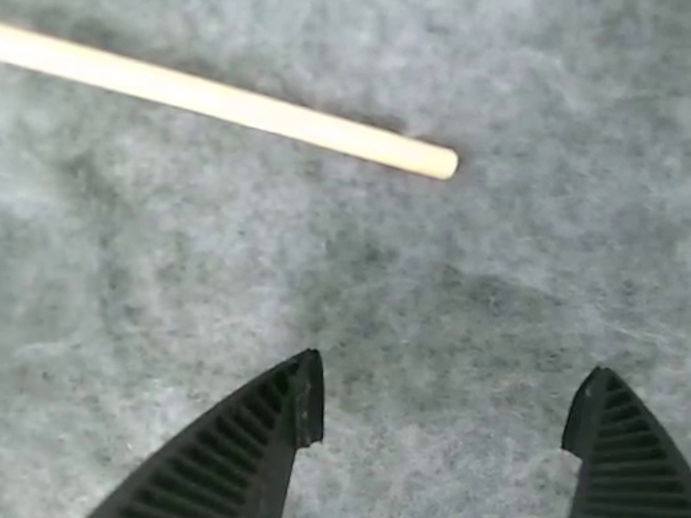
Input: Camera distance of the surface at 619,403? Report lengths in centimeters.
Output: 10.7 cm
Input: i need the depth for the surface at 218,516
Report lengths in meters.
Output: 0.082 m
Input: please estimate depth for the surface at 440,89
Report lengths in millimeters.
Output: 116 mm
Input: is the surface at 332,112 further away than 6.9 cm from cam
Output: yes
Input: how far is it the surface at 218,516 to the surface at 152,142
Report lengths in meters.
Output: 0.071 m
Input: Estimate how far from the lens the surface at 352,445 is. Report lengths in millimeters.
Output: 128 mm
